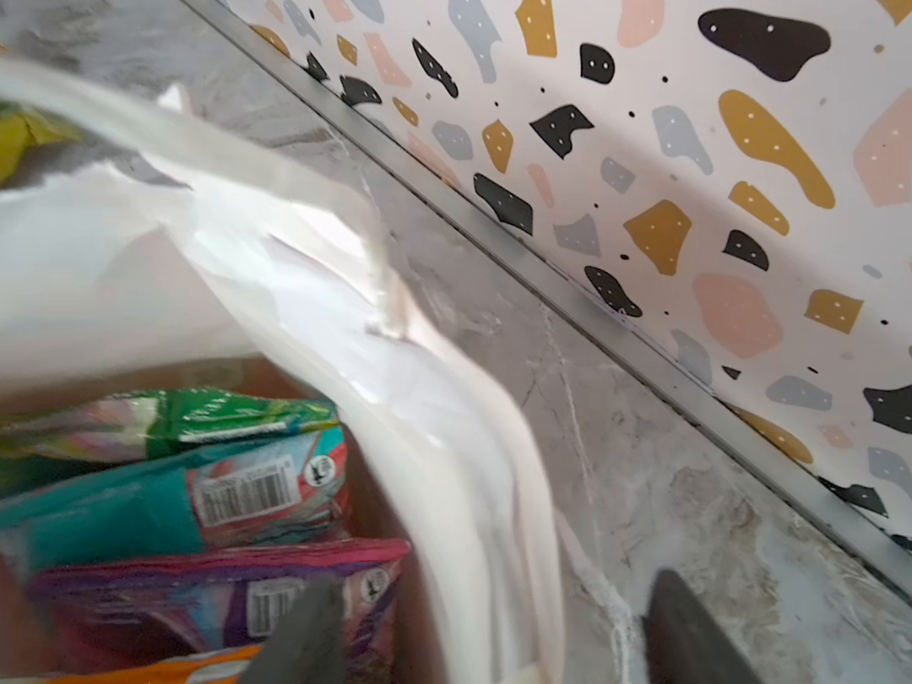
Q: With x increasing rightward, is the step dx from the teal packet at 241,491 to the image centre positive?
A: Yes.
Q: If someone who confuses left with right were asked to point at the object on the left here, which would they point at, the teal packet at 241,491 or the green packet at 15,453?
A: The teal packet.
